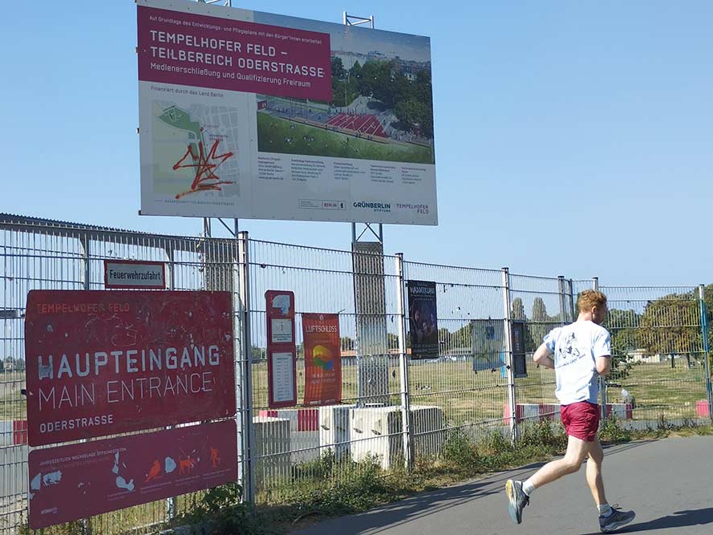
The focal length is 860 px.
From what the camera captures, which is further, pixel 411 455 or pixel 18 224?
pixel 411 455

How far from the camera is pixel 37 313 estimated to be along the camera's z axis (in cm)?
628

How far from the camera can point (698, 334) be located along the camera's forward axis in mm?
15379

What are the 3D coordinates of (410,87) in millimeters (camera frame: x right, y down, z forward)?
(1079, -3610, 17336)

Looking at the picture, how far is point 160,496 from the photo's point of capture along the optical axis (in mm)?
7040

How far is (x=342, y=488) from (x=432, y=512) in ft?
3.47

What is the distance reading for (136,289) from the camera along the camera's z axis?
706 cm

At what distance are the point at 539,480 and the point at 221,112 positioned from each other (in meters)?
9.53

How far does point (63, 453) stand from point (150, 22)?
9.46 metres

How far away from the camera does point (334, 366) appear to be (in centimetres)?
921

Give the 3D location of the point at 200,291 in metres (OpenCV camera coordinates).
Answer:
(-1.38, 0.21, 7.62)

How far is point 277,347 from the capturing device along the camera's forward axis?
8503mm

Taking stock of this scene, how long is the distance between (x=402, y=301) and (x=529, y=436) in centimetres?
348

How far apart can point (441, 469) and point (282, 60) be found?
324 inches

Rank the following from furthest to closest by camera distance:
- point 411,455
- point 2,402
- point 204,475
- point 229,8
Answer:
point 229,8, point 411,455, point 204,475, point 2,402

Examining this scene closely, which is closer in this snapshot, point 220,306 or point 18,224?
point 18,224

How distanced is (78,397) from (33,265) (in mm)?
1042

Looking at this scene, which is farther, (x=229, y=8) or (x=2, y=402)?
(x=229, y=8)

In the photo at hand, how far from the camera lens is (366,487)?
356 inches

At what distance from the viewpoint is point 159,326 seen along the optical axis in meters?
7.17

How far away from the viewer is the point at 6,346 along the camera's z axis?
6.14 meters

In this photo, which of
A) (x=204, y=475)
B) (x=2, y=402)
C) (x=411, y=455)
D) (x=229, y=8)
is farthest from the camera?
(x=229, y=8)

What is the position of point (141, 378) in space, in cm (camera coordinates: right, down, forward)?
(-174, 89, 695)
